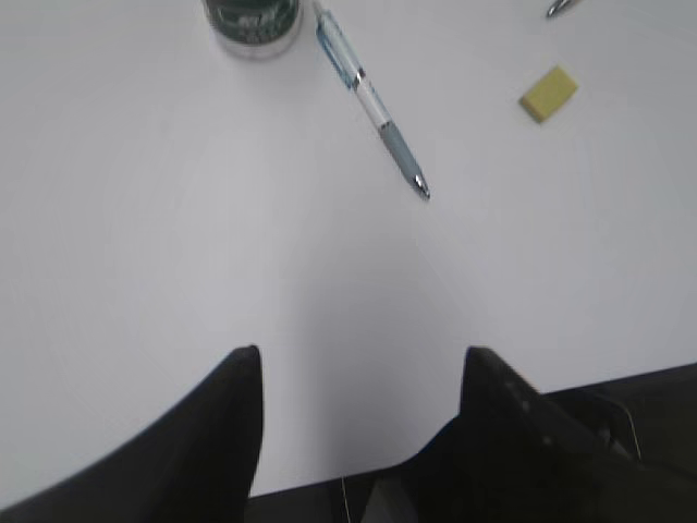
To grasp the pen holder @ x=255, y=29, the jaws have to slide left.
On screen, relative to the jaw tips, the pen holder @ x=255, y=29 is higher.
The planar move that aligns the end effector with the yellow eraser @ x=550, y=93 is 13 cm right and 4 cm up.
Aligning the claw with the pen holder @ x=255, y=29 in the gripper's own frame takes 6 cm left and 8 cm up.
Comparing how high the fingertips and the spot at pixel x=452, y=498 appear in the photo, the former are higher.
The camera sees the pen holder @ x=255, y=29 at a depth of 31 cm.
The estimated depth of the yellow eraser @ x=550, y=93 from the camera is 36 cm.
